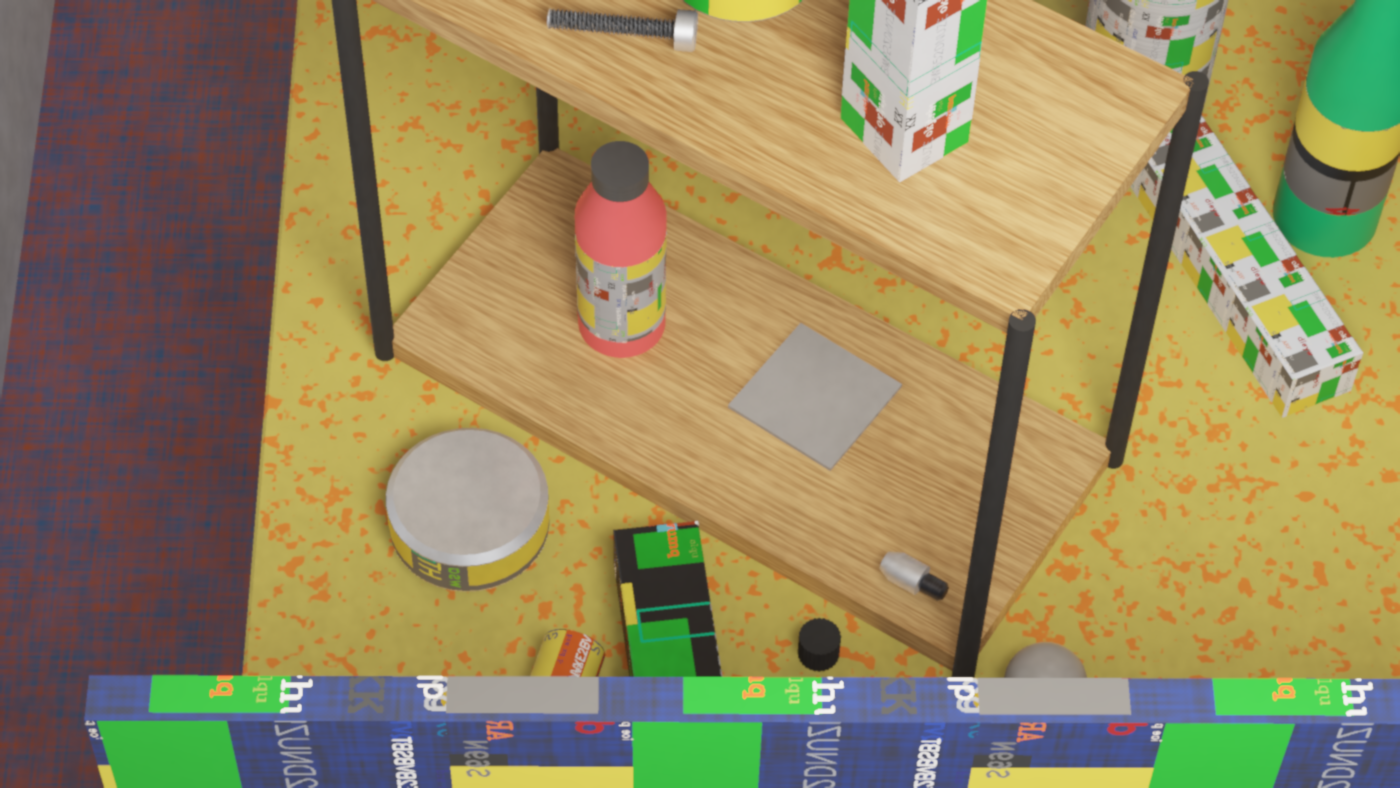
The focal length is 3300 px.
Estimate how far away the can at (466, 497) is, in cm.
179.3
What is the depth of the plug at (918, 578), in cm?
169.6
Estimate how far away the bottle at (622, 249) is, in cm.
174.3
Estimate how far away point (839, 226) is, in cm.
146.8
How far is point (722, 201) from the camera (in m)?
1.878
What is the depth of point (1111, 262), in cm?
185.8
